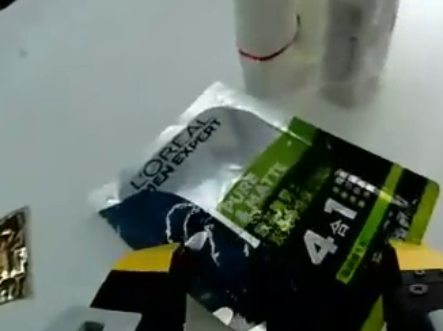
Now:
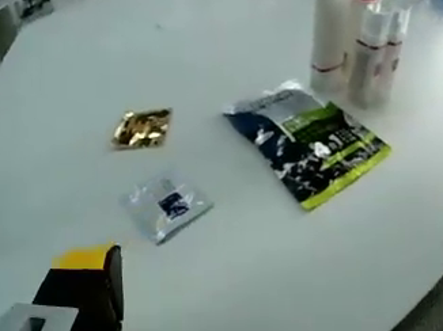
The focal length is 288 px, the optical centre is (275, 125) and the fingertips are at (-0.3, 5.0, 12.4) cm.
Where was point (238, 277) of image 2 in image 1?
out of view
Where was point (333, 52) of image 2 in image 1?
[277, 17]
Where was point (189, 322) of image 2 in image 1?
out of view
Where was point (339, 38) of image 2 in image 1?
out of view
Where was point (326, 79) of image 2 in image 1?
[272, 69]
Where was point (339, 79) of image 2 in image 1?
[295, 64]
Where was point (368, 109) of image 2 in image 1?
[357, 108]
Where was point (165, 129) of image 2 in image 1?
[25, 258]
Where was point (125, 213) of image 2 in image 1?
out of view
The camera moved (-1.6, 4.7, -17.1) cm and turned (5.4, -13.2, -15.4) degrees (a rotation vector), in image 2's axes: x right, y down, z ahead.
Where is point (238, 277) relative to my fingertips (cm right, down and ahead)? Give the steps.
In image 1: out of view, so can't triangulate
Depth ≈ 19.0 cm
Right of the camera ≈ -2.8 cm
Down from the camera ≈ 11.2 cm
From the fingertips = (right, down, depth) − fingertips = (-2.8, 11.2, 19.0) − (-0.3, 5.0, 12.4) = (-2.5, 6.2, 6.6) cm
Between the fingers? no
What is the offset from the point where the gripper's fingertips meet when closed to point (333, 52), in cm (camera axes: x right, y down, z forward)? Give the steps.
In image 1: (277, 17)
Lens distortion: small
Without the rotation = (277, 17) rotated by (-5.4, 13.2, 15.4) degrees = (369, 57)
Shift in x = 369 − 333 = 36 px
Pixels from centre = 369 − 275 = 94 px
Depth = (focal length × move right − pixels from centre × move ahead) ÷ shift = (288 × (-1.6) − 94 × (-17.1)) ÷ 36 = (-460.8 − (-1607.4)) ÷ 36 = 1146.6 ÷ 36 = 31.8 cm
Right of the camera ≈ 6.6 cm
Down from the camera ≈ -8.4 cm
From the fingertips = (right, down, depth) − fingertips = (6.6, -8.4, 31.8) − (-0.3, 5.0, 12.4) = (6.9, -13.4, 19.4) cm
Between the fingers? no
